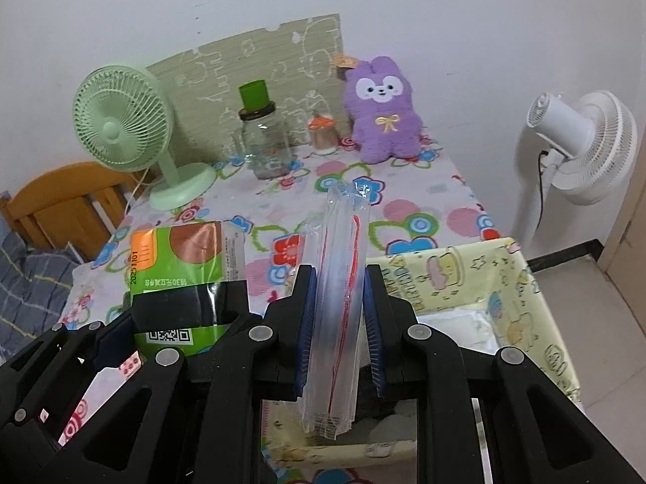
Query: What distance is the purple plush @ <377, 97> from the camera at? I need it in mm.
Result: It's roughly 543 millimetres from the lens.
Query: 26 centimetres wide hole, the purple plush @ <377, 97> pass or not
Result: yes
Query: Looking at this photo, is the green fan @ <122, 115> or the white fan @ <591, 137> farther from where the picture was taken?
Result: Looks like the white fan.
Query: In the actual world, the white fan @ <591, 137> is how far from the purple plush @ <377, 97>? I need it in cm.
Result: About 49.0 centimetres.
